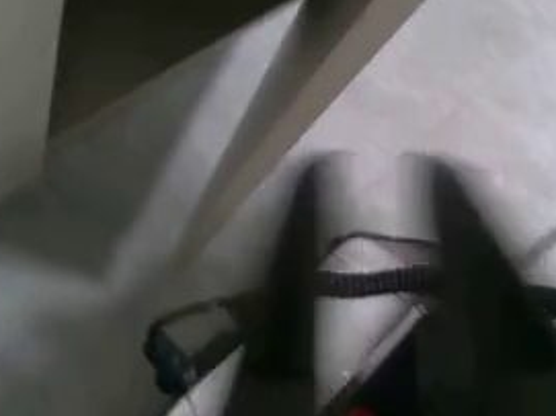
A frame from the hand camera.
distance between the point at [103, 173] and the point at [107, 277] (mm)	116
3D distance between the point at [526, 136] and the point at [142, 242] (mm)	624
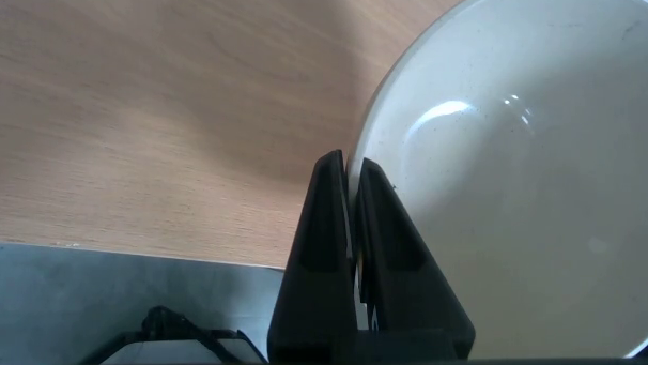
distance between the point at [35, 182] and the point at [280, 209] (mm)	101
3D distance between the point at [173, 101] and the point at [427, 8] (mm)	231
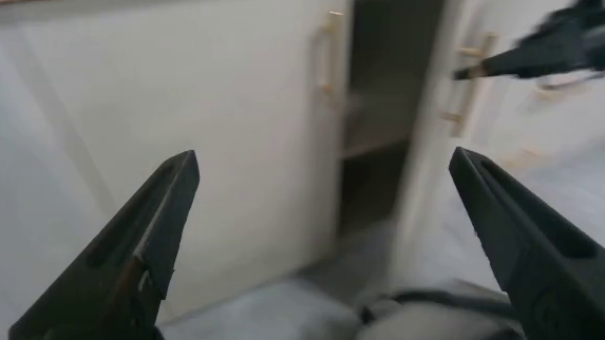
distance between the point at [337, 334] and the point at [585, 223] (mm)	866
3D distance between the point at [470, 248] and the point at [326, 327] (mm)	490
